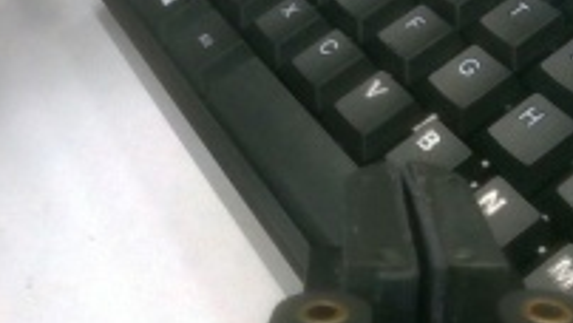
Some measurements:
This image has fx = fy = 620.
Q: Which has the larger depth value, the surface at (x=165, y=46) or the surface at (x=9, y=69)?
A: the surface at (x=9, y=69)
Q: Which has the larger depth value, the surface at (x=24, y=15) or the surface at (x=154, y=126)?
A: the surface at (x=24, y=15)
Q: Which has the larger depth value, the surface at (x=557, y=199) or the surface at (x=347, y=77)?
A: the surface at (x=347, y=77)
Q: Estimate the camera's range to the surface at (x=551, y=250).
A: about 10.7 cm
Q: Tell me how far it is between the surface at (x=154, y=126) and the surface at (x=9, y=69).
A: about 6.4 cm
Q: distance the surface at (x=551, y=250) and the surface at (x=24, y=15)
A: about 19.2 cm
